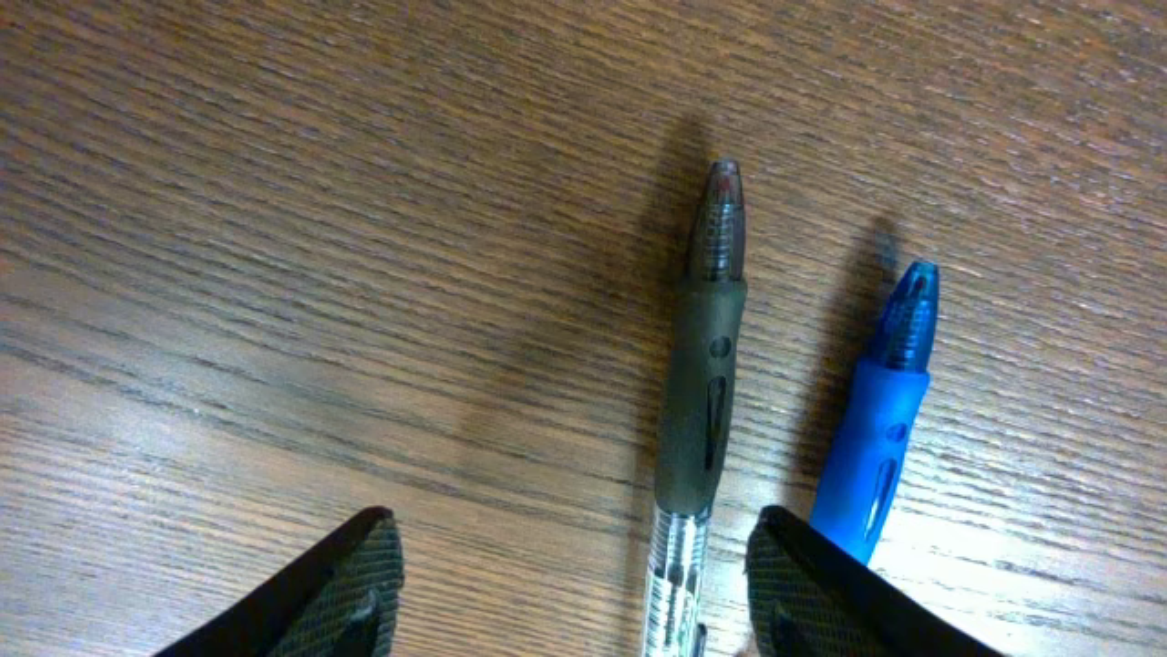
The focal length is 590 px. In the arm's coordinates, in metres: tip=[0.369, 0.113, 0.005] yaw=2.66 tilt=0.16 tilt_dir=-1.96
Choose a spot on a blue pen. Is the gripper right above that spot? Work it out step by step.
Blue pen: at (865, 462)
Spot straight below the gripper: (581, 486)
Offset right in the picture ≈ 0.048 m
Offset up in the picture ≈ 0.010 m
Picture right, in the arm's axes = (cos(yaw), sin(yaw)) = (cos(2.66), sin(2.66)) = (-0.886, 0.463)
Picture up, in the arm's axes = (-sin(yaw), cos(yaw)) = (-0.463, -0.886)
Move = offset right × picture right + offset up × picture up = 0.048 × (-0.886, 0.463) + 0.010 × (-0.463, -0.886) = (-0.047, 0.013) m
Target = tip + move = (0.369, 0.113) + (-0.047, 0.013) = (0.322, 0.126) m
Length of the move = √((-0.047)² + 0.013²) = 0.049 m
Lined up (within 0.02 m)? 0.049 ≥ 0.02, so no
